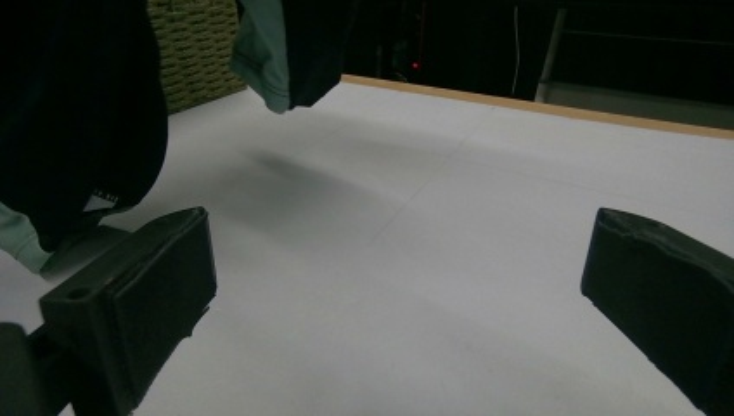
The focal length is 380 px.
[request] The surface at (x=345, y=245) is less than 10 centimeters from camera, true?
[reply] no
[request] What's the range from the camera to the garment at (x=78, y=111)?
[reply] about 18.0 centimeters
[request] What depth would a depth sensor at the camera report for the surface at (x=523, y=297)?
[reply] about 19.3 centimeters
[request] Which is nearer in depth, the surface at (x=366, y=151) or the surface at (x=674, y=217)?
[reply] the surface at (x=674, y=217)
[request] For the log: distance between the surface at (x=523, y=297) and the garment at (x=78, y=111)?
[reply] about 23.9 centimeters
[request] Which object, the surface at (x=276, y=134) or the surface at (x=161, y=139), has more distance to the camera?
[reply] the surface at (x=276, y=134)
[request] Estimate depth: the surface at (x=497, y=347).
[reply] about 16.9 centimeters
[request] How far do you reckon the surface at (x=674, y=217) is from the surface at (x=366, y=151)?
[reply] about 22.8 centimeters
